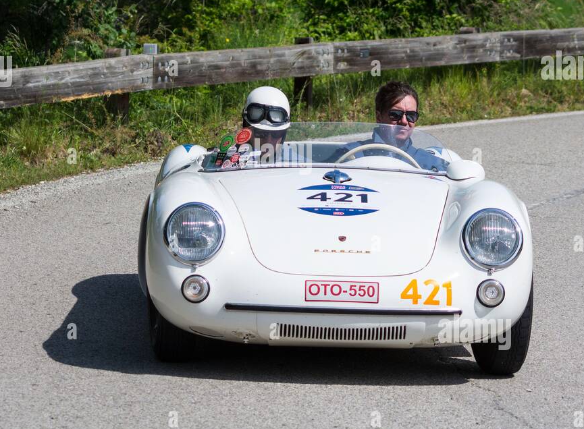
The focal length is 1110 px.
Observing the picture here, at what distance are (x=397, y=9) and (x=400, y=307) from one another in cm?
1255

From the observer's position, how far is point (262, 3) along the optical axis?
1759 cm

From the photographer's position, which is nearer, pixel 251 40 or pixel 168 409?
pixel 168 409

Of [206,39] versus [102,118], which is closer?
[102,118]

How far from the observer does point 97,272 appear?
6888mm

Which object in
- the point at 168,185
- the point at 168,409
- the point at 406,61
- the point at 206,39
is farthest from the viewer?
the point at 206,39

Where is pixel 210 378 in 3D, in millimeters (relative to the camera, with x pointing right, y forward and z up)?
(-364, 4991, -735)

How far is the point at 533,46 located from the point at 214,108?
16.4 feet

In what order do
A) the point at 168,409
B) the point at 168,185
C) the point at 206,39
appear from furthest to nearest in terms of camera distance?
the point at 206,39, the point at 168,185, the point at 168,409

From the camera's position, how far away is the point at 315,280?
15.7 ft

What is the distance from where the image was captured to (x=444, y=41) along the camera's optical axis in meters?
13.7

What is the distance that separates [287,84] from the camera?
13.0 metres

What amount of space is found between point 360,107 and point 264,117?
679 centimetres

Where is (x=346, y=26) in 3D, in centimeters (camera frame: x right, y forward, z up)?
(83, 1670, 284)

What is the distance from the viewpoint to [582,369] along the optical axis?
5.33m

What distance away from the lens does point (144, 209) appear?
19.5 feet

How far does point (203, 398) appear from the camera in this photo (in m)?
4.71

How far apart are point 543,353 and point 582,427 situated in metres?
1.12

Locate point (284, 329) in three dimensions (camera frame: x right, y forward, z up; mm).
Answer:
(-32, 4791, -496)

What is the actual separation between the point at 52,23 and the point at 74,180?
543 centimetres

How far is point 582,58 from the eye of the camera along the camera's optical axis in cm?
1517

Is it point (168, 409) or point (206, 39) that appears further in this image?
point (206, 39)

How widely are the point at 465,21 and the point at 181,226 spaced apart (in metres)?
12.1
